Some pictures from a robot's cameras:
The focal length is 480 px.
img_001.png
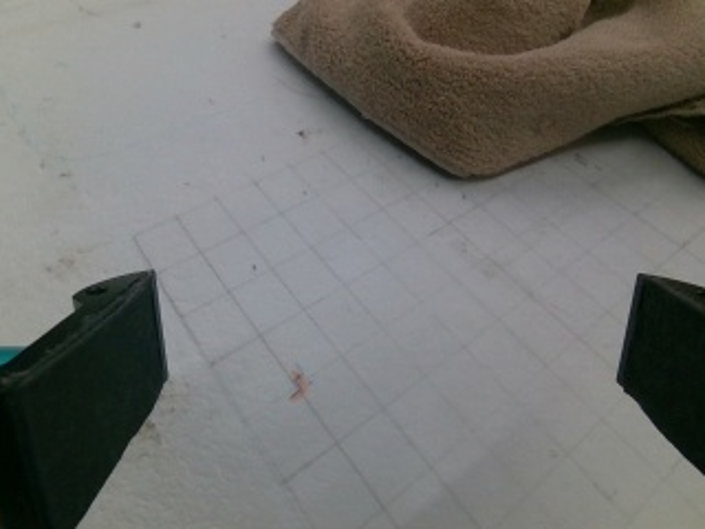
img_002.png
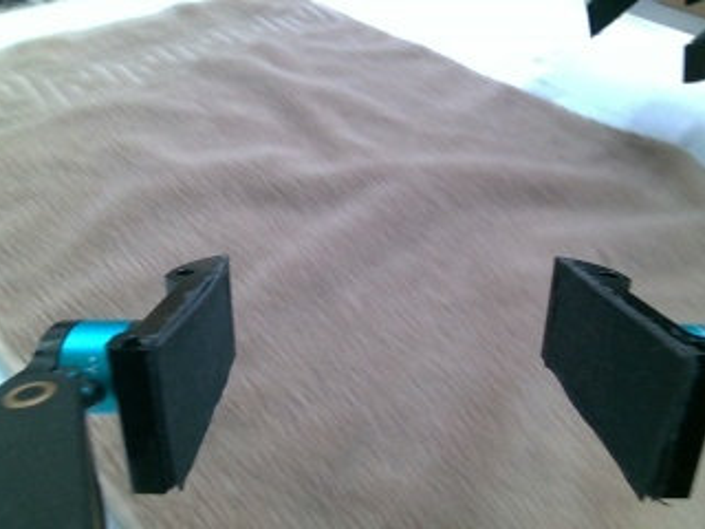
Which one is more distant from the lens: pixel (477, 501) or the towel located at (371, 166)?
It would be the towel located at (371, 166).
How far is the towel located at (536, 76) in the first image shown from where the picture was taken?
0.217 metres.
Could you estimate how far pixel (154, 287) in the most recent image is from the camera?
0.204 metres or so.
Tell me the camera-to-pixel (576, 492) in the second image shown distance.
I'd estimate 0.166 metres.
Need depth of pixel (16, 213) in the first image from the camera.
0.202 metres.
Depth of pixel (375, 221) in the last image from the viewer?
I'd estimate 0.247 metres.
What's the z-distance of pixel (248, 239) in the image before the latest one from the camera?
Its depth is about 0.203 metres.
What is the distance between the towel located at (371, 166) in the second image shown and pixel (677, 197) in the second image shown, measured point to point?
They're about 0.189 metres apart.
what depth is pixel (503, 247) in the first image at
That's 0.212 metres.
